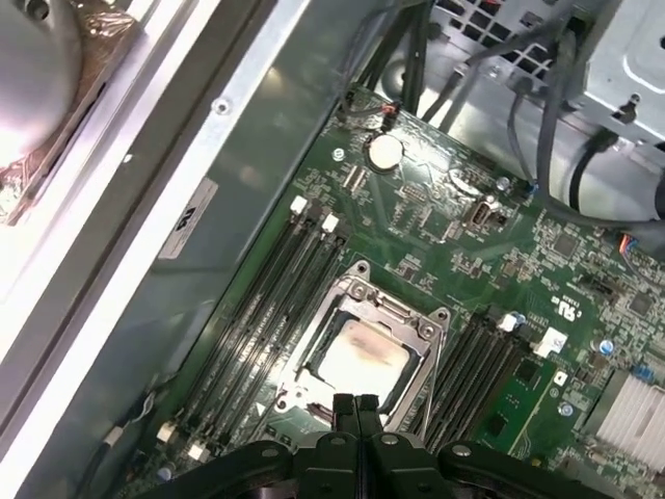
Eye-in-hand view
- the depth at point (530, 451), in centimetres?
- The depth is 24.5 centimetres.
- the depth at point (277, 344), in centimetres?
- The depth is 24.3 centimetres.
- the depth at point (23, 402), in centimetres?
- The depth is 9.6 centimetres.
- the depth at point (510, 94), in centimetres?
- The depth is 26.4 centimetres.
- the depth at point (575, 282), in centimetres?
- The depth is 24.8 centimetres.
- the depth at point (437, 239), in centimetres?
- The depth is 24.8 centimetres.
